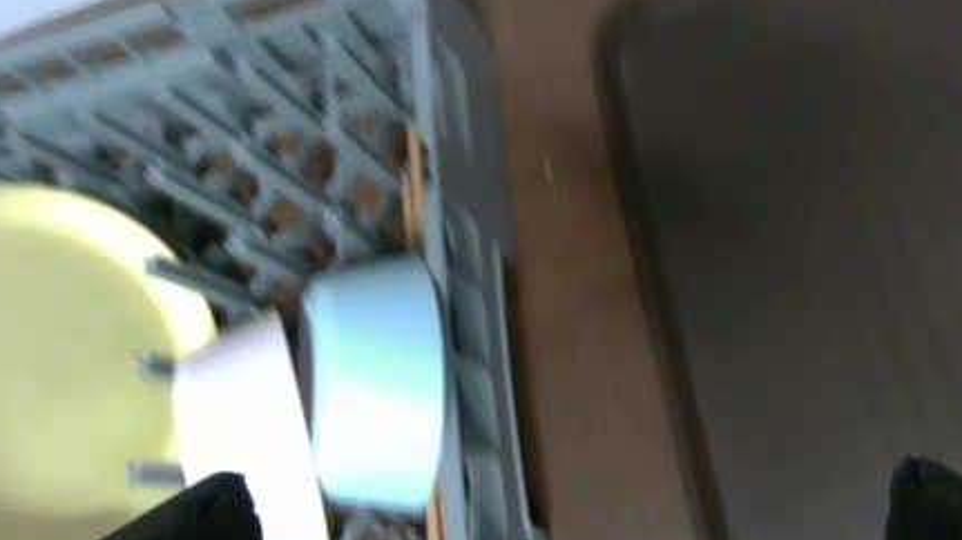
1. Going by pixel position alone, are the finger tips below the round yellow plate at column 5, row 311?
yes
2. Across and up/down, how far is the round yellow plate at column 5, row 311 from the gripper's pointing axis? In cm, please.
left by 27.5 cm, then down by 11.3 cm
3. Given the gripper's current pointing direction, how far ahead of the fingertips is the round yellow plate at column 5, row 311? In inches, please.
9.2 in
